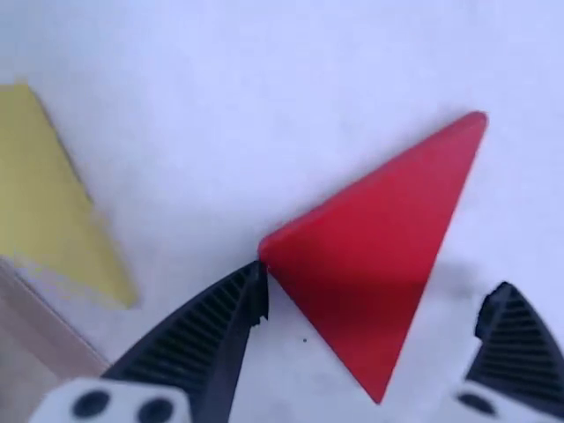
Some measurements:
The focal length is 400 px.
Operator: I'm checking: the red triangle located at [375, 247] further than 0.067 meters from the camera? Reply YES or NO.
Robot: YES.
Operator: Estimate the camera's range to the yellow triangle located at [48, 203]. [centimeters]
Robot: 11.3 centimeters.
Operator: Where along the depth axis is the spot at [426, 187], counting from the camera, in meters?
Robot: 0.109 meters.
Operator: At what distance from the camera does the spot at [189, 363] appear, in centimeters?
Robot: 8.6 centimeters.
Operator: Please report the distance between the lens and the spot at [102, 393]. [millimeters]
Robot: 74 millimeters.
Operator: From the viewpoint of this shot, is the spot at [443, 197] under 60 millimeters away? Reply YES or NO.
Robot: NO.
